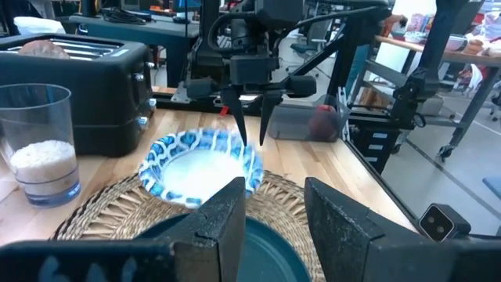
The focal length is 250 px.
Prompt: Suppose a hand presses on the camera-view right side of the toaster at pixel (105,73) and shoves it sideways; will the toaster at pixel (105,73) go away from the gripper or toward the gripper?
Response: away from the gripper

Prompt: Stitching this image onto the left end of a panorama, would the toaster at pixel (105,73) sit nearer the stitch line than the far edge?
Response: no

